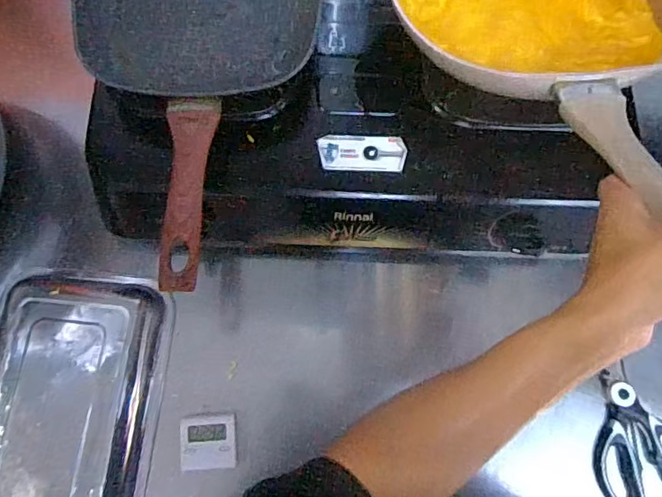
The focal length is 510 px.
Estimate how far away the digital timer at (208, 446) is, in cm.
53.9
